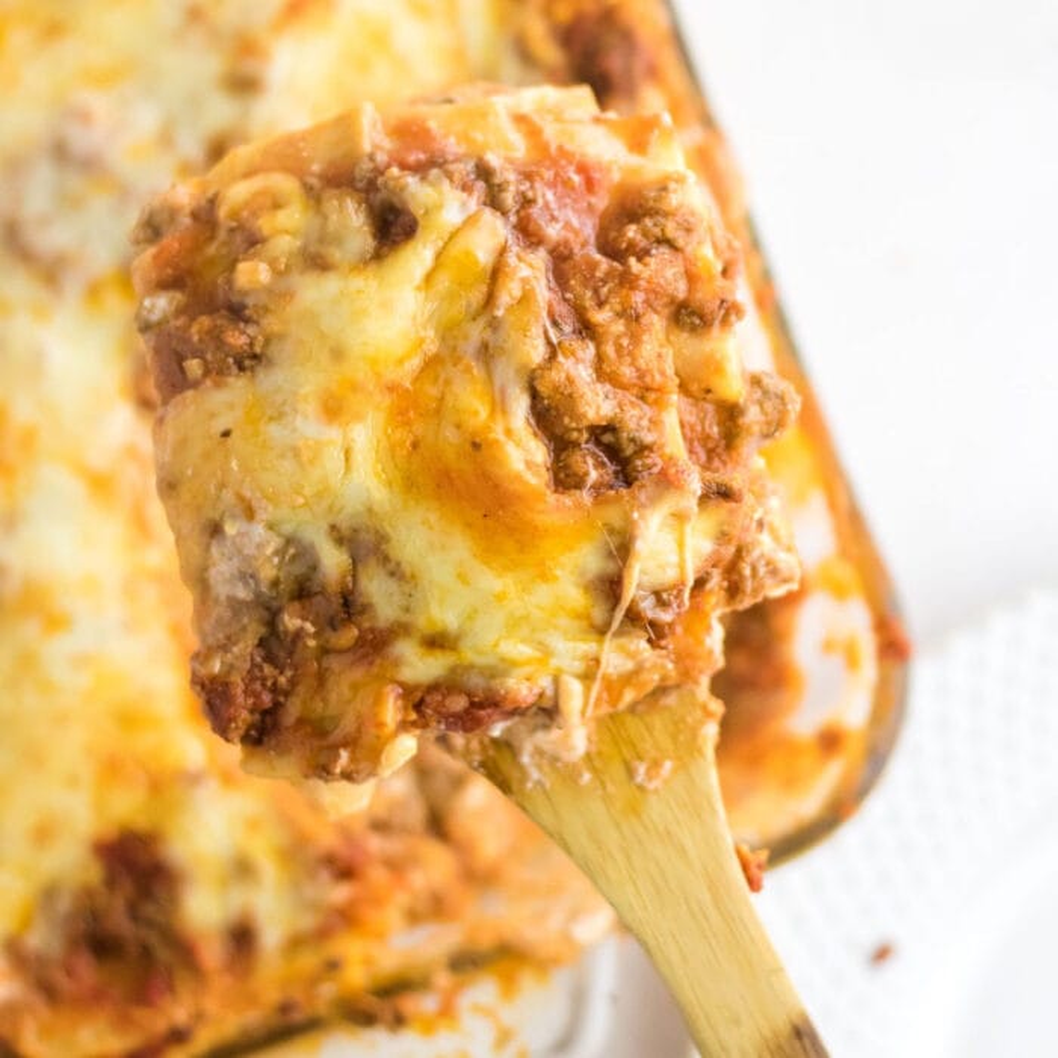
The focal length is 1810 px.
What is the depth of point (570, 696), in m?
0.26
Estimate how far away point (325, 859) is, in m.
0.34
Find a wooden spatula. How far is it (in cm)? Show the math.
Location: (668, 871)
Opposite edges: (596, 726), (780, 1055)
Size in the image = √((780 - 596)² + (1055 - 726)²) = 377 px
Real size ≈ 5.8 cm
Depth = focal length · real size / size in the image = 1810 · 5.8 / 377 = 27.8 cm
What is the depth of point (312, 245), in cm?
25.0
